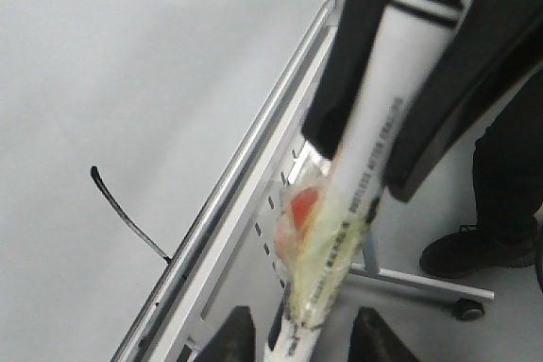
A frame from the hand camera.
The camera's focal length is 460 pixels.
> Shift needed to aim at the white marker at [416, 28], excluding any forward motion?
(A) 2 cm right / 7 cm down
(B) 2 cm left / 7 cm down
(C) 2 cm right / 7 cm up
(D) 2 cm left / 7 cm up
C
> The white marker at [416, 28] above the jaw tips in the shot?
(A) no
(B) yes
B
